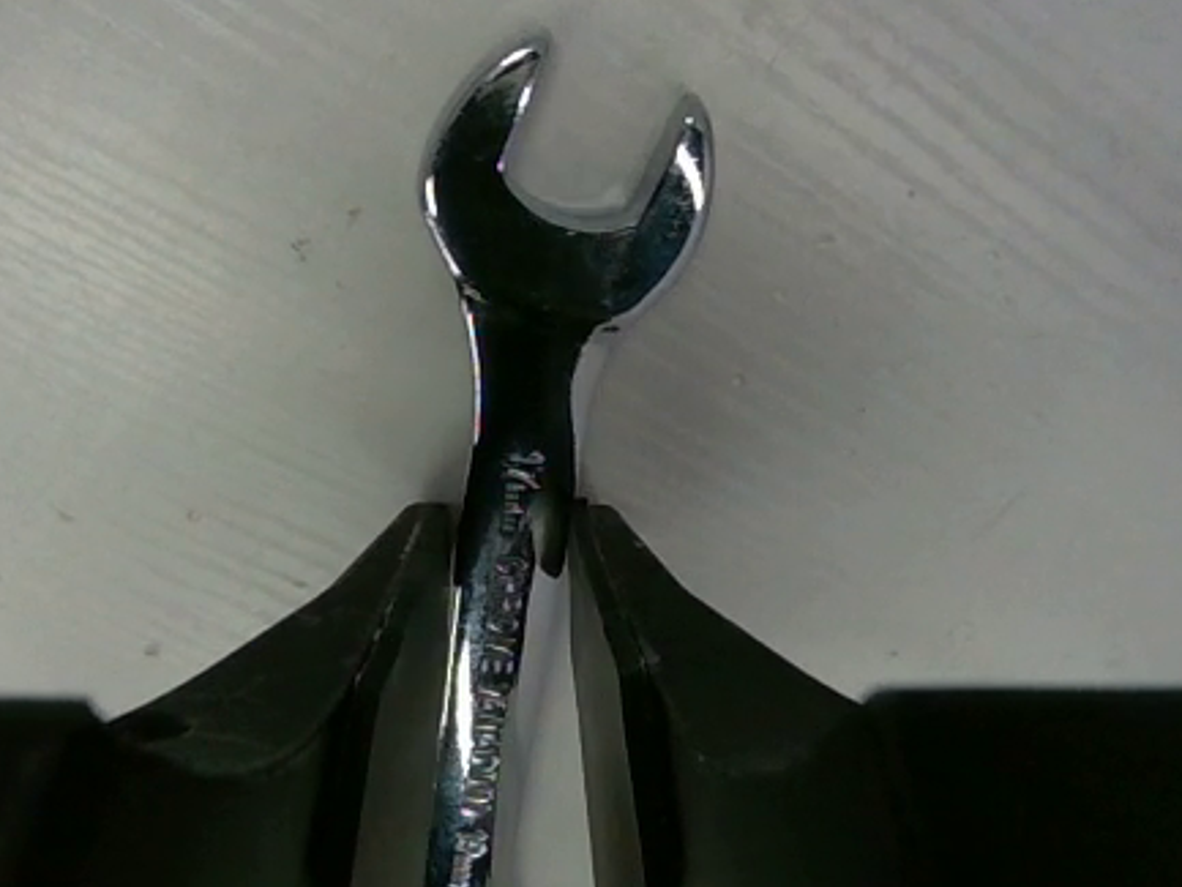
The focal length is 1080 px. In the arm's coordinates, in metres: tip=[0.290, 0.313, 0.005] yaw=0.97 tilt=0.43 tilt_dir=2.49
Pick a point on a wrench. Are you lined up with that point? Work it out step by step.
Wrench: pixel (547, 285)
Where the gripper would land: (504, 525)
Gap right in the image ≈ 0.006 m
Gap up in the image ≈ 0.036 m
Image right, in the arm's axes = (cos(yaw), sin(yaw)) = (cos(0.97), sin(0.97)) = (0.565, 0.825)
Image up, in the arm's axes = (-sin(yaw), cos(yaw)) = (-0.825, 0.565)
Move = gap right · image right + gap up · image up = 0.006 · (0.565, 0.825) + 0.036 · (-0.825, 0.565) = (-0.026, 0.025) m
Goal = tip + move = (0.290, 0.313) + (-0.026, 0.025) = (0.264, 0.338) m
Distance to move = √((-0.026)² + 0.025²) = 0.036 m
Lined up (within 0.02 m)? 0.036 ≥ 0.02, so no
